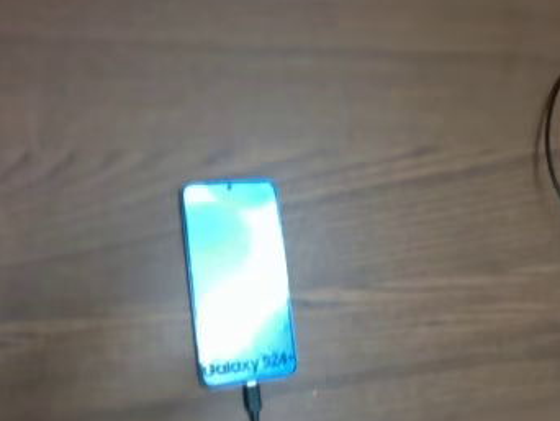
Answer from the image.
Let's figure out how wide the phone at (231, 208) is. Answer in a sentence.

I'd estimate 0.074 m.

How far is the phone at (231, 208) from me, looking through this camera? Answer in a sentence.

It's roughly 0.415 m from the lens.

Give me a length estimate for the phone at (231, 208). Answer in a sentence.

I'd guess 0.156 m.

